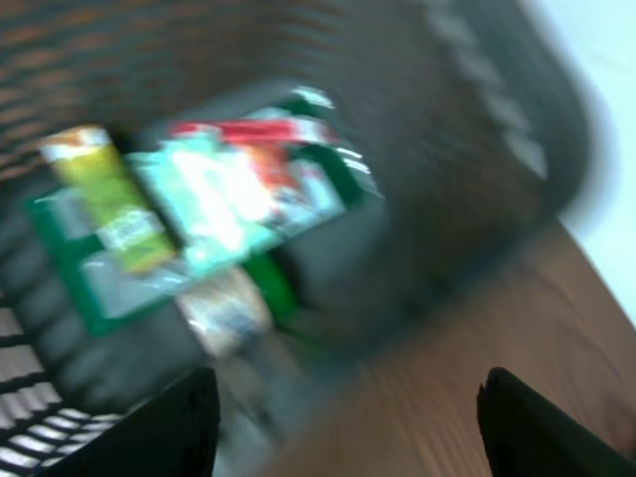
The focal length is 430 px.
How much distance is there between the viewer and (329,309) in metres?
0.452

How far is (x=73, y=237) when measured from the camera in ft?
1.336

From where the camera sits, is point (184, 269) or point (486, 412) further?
point (184, 269)

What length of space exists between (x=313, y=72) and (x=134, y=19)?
0.197m

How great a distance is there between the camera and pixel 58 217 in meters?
0.409

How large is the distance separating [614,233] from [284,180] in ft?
1.373

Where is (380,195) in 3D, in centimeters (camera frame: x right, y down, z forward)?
(7.2, -4.9, 48.4)

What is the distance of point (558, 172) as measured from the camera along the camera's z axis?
0.270 meters

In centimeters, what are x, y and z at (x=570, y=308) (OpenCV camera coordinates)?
(33.3, 9.2, 54.4)

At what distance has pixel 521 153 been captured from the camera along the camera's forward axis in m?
0.302

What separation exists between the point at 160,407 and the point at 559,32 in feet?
1.781

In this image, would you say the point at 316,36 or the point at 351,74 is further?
the point at 351,74

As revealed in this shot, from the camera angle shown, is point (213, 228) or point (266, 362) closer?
point (213, 228)

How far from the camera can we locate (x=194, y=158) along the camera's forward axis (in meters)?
0.418

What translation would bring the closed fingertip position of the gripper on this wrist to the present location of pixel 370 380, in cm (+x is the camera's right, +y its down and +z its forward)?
(5.3, 12.4, 37.7)

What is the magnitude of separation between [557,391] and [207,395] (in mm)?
547

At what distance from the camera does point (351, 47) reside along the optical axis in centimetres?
42.0

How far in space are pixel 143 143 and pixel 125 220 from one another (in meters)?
0.110

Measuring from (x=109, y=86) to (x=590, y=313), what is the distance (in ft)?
1.994

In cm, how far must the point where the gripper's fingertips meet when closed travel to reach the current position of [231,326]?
28.2

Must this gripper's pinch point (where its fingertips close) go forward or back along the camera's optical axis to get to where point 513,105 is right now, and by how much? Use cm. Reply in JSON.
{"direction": "forward", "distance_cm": 19.3}

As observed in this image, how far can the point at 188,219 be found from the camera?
0.411m

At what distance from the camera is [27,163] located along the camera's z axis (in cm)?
39.2

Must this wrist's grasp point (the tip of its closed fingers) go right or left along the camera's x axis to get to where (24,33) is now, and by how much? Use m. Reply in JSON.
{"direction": "left", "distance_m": 0.189}

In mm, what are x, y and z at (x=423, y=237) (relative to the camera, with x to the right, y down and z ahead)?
(122, -1, 491)

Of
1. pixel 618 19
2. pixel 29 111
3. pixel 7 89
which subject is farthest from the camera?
pixel 618 19

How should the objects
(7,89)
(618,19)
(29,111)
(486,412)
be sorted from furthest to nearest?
(618,19), (29,111), (7,89), (486,412)
